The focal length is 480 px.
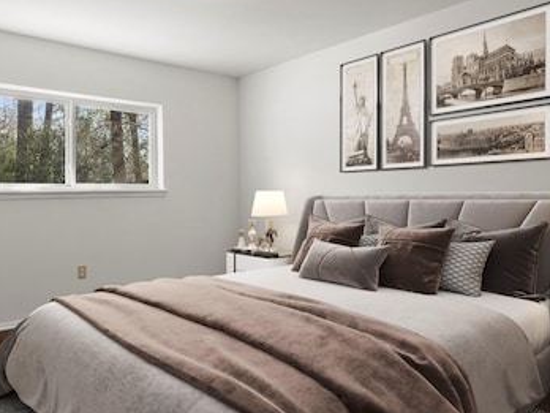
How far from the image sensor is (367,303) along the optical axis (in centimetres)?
254

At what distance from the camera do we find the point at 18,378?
232 cm

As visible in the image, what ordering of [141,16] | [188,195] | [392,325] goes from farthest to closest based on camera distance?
1. [188,195]
2. [141,16]
3. [392,325]

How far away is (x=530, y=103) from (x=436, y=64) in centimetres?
73

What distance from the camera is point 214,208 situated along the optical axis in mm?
5262

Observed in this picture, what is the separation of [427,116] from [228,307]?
7.91 feet

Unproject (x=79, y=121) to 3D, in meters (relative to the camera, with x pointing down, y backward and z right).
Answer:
(-0.81, -4.36, -1.86)

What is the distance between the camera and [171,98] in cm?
488

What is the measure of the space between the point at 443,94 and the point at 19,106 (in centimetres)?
349

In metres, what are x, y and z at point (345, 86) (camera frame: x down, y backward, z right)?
(-1.07, -4.33, 0.60)

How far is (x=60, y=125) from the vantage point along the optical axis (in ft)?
13.9

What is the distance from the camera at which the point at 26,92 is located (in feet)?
13.0

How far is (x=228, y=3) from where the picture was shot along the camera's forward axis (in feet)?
11.1

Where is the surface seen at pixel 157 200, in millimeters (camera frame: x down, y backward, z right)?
(-66, -4793, -1213)

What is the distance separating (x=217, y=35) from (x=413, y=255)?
2.43 m

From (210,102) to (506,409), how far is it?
402 centimetres

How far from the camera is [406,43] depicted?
153 inches

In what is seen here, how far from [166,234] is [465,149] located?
2866 mm

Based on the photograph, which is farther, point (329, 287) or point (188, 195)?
point (188, 195)

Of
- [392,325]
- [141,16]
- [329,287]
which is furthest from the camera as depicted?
[141,16]

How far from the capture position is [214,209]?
526 centimetres

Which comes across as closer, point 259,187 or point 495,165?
point 495,165
